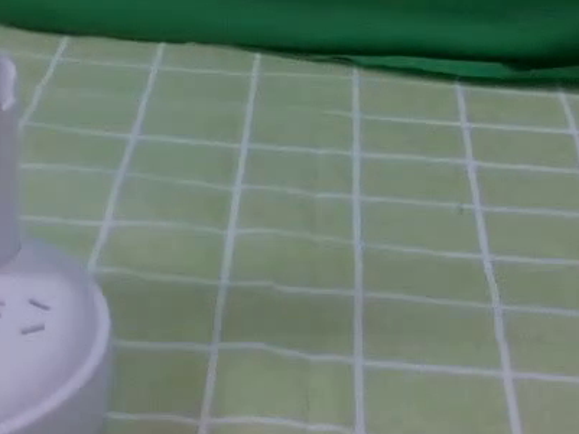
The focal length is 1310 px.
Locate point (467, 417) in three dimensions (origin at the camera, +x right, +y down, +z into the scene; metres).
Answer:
(0.055, 0.062, 0.403)

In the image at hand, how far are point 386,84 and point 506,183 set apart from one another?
0.329ft

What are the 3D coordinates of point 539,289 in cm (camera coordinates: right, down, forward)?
(8.9, 2.6, 47.6)

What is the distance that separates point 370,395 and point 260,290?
0.067 metres

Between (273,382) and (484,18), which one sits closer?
(273,382)

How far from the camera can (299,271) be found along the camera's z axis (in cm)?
47.0

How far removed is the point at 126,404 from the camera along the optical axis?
391 mm

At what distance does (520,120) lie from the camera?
0.602 m

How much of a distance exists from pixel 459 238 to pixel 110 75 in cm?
19.3

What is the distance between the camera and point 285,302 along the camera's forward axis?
45.2cm

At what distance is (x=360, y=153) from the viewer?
1.834 ft

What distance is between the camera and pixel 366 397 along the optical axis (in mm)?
407

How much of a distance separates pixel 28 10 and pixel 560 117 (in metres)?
0.260

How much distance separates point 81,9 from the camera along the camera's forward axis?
2.129 ft

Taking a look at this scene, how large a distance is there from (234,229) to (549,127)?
0.582ft

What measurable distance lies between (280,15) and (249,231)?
7.46 inches

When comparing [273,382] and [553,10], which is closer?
[273,382]

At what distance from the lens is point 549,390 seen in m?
0.420

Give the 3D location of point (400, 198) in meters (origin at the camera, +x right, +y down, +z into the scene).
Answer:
(0.044, -0.007, 0.526)

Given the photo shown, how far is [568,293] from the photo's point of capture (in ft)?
1.556
